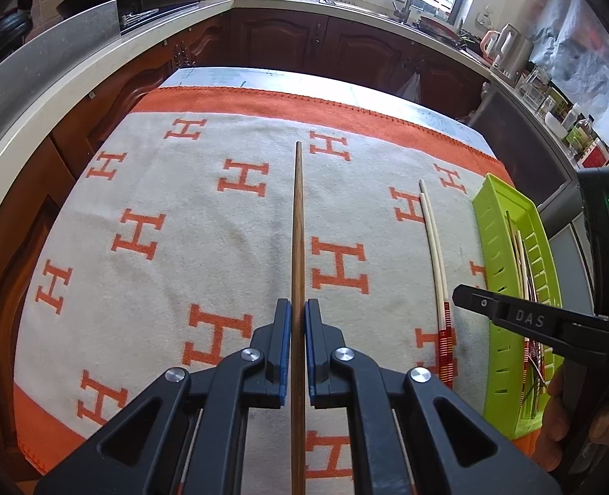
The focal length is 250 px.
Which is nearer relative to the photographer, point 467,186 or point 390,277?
point 390,277

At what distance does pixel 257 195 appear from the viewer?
0.216 meters

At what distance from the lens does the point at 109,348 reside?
0.131m

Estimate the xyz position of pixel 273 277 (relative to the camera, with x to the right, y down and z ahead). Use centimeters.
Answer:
(-2.3, 2.3, 18.3)

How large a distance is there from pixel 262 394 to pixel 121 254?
0.177m

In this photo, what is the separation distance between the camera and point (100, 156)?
21.0cm

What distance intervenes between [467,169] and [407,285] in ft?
0.829

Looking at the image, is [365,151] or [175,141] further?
[365,151]

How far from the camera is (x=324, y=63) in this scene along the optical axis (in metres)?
0.761

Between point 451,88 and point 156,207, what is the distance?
3.785 feet

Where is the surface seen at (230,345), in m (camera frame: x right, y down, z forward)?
(-0.050, 0.067, 0.155)

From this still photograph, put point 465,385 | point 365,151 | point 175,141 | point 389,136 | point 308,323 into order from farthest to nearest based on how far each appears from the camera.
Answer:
1. point 389,136
2. point 365,151
3. point 175,141
4. point 465,385
5. point 308,323

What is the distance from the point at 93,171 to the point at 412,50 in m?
1.045

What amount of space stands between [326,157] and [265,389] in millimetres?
238

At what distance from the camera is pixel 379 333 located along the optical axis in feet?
0.576

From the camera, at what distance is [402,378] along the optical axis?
0.231 ft

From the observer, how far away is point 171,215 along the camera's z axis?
0.192 m

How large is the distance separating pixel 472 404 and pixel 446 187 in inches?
10.04

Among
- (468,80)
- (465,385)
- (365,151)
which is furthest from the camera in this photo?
(468,80)

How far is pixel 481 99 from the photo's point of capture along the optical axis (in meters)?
0.760

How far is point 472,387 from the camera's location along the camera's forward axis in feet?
0.524

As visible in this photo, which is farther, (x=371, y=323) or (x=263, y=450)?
(x=371, y=323)

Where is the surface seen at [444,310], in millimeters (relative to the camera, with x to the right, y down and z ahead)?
(123, 57, 189)
